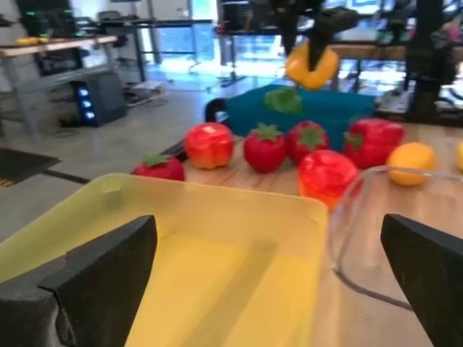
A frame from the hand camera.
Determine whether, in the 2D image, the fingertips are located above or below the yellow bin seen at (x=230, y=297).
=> above
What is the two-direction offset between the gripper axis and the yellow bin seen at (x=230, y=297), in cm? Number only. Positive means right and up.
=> -2.0, -14.3
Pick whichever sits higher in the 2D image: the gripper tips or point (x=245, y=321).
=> the gripper tips
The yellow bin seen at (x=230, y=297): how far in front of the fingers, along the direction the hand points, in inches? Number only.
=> 5.2
